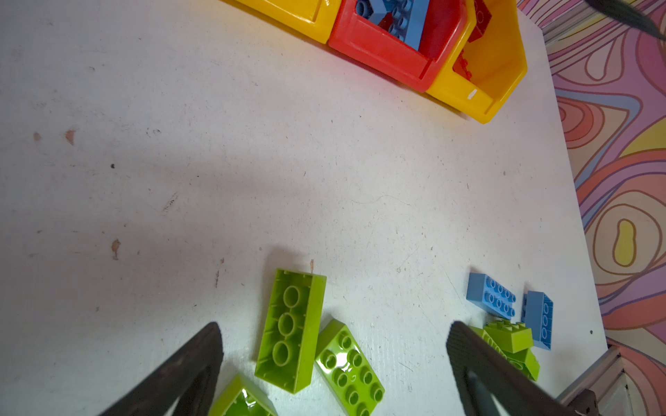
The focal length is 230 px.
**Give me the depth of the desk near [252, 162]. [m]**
It's roughly 0.179m from the lens.

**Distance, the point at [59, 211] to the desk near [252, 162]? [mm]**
I get 106mm.

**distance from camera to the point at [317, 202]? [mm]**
The point at [317, 202] sits about 201mm away.

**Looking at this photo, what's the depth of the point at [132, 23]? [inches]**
The depth is 6.1in.

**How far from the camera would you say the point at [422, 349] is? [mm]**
234mm or so.

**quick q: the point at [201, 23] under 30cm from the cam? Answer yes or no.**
Yes

